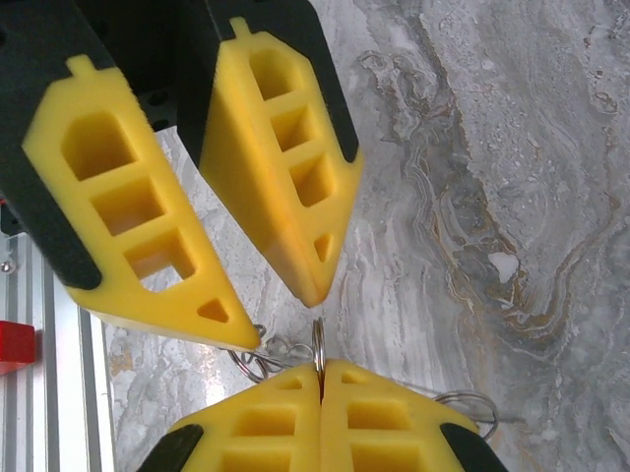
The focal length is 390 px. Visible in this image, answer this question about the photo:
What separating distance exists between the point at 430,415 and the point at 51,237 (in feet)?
0.230

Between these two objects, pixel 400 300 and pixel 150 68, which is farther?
pixel 400 300

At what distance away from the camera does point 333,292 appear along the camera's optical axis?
0.274 meters

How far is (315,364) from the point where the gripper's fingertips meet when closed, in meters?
0.007

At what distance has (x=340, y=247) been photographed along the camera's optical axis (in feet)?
0.306

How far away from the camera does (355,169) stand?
0.094 m

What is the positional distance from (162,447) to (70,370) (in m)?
0.282

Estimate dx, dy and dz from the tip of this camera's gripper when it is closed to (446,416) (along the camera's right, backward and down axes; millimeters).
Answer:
(21, 28, -5)

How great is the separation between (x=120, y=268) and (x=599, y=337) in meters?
0.277

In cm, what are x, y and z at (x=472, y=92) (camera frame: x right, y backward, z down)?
(13.0, -31.8, -12.0)

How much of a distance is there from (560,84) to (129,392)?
0.407 metres

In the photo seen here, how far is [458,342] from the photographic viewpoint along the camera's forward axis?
0.249 metres

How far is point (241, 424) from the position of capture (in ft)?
0.228

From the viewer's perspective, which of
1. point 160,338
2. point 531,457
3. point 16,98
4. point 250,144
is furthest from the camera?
point 160,338

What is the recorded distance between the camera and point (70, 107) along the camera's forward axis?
6.4 centimetres

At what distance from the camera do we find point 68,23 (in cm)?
6.7

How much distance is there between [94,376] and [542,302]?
31.6cm

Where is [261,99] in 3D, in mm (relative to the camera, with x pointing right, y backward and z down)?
(-12, -82, -29)

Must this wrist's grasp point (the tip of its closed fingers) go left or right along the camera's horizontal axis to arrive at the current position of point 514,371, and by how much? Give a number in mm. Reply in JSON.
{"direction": "right", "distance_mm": 122}

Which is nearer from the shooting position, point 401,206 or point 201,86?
point 201,86

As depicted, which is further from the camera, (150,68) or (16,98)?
(150,68)

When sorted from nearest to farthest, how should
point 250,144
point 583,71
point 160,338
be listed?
point 250,144 < point 160,338 < point 583,71

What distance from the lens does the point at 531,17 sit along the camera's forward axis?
339mm

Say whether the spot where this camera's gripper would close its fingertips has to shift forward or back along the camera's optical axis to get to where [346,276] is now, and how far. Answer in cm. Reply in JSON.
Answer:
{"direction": "forward", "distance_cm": 18.3}

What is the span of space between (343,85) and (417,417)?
324 millimetres

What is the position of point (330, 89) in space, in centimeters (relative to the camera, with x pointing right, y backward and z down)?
(0.3, -9.1, -3.5)

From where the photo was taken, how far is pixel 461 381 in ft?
0.789
